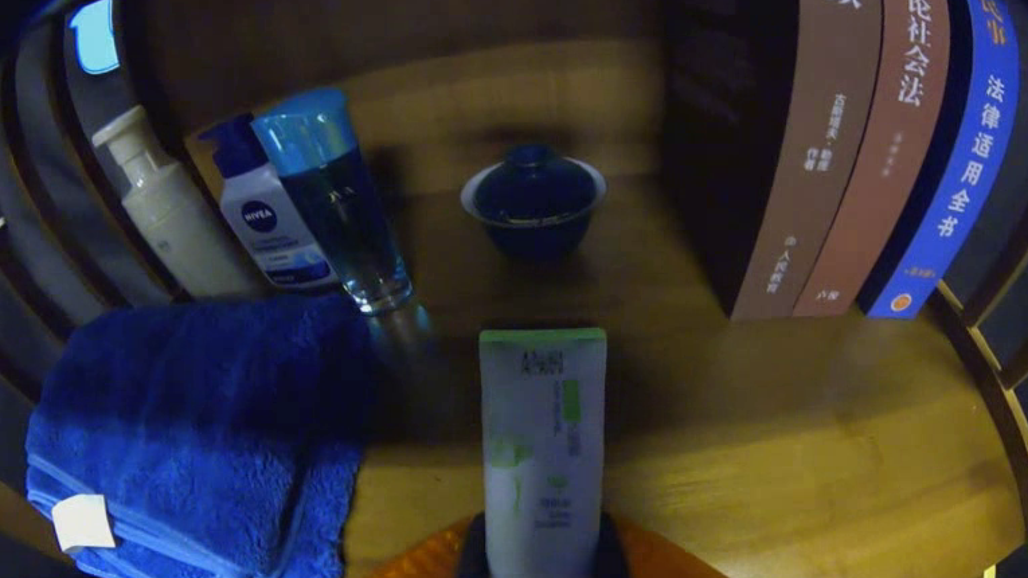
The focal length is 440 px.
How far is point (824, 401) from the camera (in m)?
0.17
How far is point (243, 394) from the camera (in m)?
0.13
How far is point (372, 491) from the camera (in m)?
0.17
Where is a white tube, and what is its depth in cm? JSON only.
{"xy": [540, 475], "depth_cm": 11.3}
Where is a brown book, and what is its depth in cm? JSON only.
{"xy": [819, 112], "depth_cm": 10.7}
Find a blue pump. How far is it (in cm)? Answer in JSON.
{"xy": [266, 213], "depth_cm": 19.5}
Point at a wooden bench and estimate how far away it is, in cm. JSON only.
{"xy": [819, 448], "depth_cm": 15.9}
